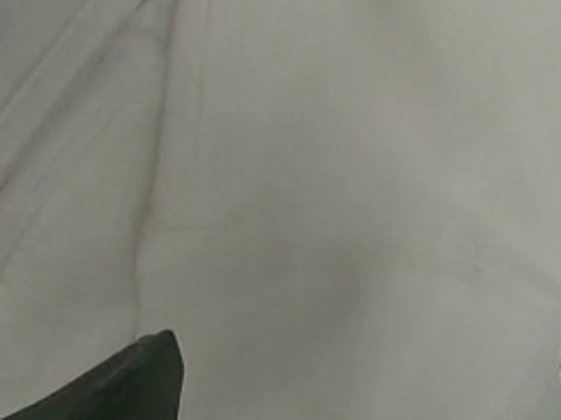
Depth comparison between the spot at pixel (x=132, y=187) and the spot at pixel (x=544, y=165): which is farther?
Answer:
spot at pixel (x=544, y=165)
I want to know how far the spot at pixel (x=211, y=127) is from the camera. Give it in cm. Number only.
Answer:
20.9
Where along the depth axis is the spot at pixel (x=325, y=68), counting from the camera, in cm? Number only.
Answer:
22.5
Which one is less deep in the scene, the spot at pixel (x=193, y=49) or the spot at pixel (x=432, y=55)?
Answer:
spot at pixel (x=193, y=49)
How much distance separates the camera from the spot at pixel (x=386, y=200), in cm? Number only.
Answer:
24.2
